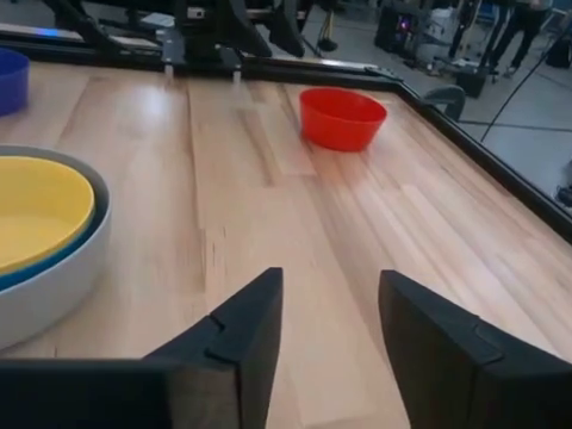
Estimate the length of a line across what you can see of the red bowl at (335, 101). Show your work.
True size ~ 11.3 cm
Opposite edges: (300, 119), (384, 119)
Size in pixels = 384 - 300 = 84 px
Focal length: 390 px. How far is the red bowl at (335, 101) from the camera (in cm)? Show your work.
Distance = focal length * true size / size in pixels = 390 * 11.3 / 84 = 52.5 cm
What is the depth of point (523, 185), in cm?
48.4
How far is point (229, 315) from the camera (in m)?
0.075
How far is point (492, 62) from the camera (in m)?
4.176
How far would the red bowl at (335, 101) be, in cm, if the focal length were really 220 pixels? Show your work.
Distance = focal length * true size / size in pixels = 220 * 11.3 / 84 = 29.6 cm
